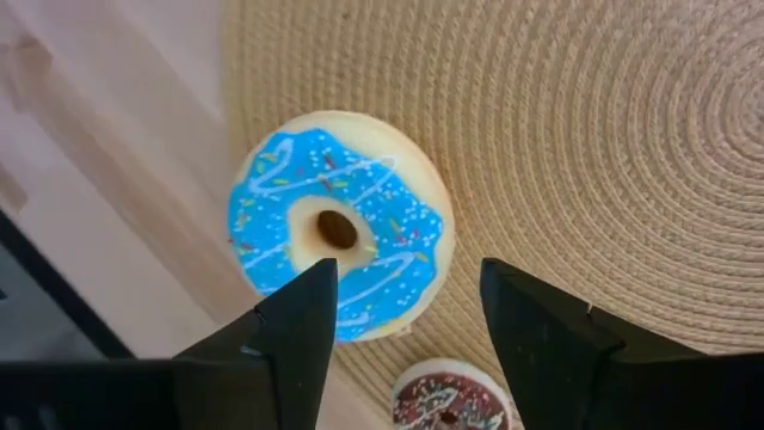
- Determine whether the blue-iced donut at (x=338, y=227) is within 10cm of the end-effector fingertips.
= Yes.
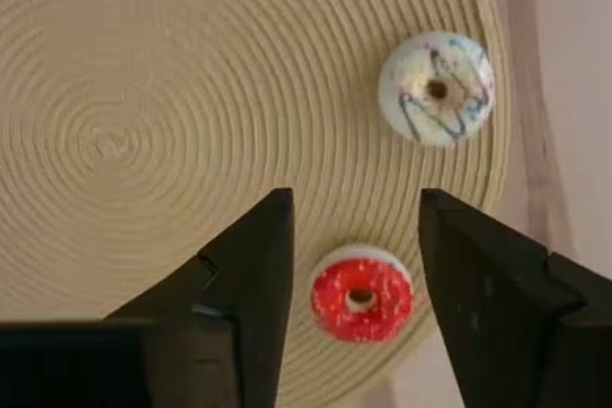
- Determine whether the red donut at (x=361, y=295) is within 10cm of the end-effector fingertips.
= No.
